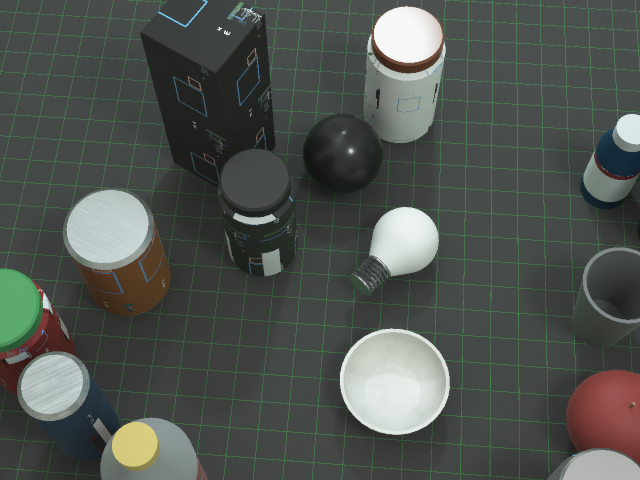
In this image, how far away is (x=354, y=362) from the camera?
877mm

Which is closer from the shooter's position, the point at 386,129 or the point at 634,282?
the point at 634,282

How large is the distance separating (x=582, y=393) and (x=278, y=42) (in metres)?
0.465

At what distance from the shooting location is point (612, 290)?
2.955 feet

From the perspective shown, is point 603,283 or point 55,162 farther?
point 55,162

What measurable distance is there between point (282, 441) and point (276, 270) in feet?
0.501

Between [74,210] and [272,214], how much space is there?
162mm

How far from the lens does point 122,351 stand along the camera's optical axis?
35.53 inches

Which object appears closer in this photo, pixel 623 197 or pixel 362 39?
pixel 623 197

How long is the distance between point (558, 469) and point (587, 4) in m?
0.529

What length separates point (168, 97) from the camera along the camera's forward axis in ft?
2.847

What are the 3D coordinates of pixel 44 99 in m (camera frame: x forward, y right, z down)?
(1.015, -0.272, -0.139)

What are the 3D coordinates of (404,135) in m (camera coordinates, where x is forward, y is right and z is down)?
(0.973, 0.080, -0.099)

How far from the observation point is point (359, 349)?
34.45 inches

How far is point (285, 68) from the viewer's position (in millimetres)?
1030

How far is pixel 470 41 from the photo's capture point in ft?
3.424

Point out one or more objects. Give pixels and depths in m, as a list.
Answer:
- bottle [613, 165]: 0.895 m
- bowl [394, 381]: 0.886 m

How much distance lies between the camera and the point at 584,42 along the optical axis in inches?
41.05
